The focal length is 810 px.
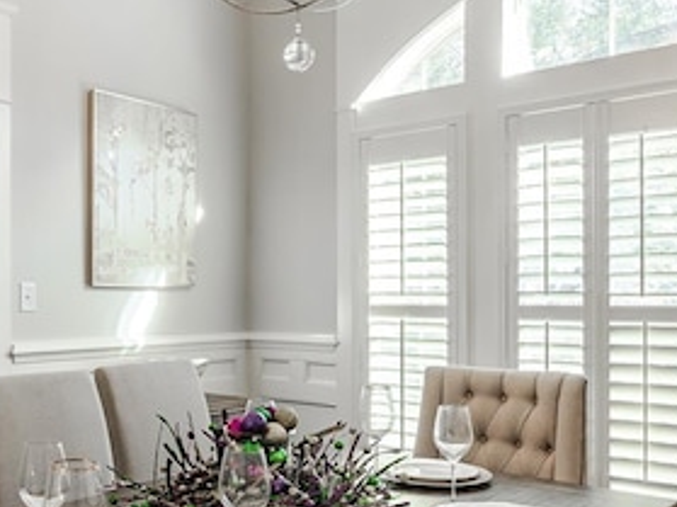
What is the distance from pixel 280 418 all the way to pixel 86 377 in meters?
0.69

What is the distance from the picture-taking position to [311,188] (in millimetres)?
3990

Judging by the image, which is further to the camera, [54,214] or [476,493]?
[54,214]

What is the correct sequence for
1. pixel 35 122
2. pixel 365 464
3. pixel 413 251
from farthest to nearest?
pixel 413 251
pixel 35 122
pixel 365 464

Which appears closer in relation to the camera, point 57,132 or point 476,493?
point 476,493

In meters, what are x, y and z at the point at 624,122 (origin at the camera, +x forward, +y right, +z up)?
(3.24, 1.00, 0.47)

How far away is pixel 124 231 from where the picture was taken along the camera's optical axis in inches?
136

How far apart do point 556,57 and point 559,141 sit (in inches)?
14.7

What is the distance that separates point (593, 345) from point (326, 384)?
1200 mm

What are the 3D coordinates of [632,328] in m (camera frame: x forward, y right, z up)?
(3.19, 1.02, -0.28)

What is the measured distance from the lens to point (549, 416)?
2.44 m

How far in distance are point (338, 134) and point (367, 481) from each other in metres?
2.47

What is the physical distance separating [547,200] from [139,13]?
1909 millimetres

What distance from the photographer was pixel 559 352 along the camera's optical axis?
10.9ft

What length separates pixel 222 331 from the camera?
401 centimetres

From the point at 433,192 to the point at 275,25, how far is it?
126cm

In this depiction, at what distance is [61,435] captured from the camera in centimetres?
197

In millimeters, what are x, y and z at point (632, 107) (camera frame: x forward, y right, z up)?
(3234, 1025, 521)

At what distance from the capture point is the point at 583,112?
10.9 ft

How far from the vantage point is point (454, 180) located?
3.57m

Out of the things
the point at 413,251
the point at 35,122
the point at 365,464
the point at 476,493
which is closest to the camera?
the point at 365,464

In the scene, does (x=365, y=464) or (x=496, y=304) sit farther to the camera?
(x=496, y=304)

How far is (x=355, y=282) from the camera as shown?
3.81 m
